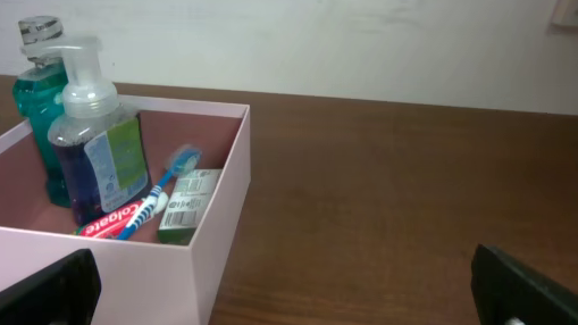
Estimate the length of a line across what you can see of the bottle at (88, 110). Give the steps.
Real size ≈ 15.5 cm
Edge pixels: (68, 38), (116, 208)
Apparent size = √((116 - 68)² + (208 - 38)²) = 177 px
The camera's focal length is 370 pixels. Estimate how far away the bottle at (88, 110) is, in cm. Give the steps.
Distance = focal length · real size / apparent size = 370 · 15.5 / 177 = 32.4 cm
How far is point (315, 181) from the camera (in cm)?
41.8
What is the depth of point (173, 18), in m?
0.593
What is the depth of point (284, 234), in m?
0.343
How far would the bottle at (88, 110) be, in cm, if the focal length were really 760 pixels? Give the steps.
Distance = focal length · real size / apparent size = 760 · 15.5 / 177 = 66.6 cm
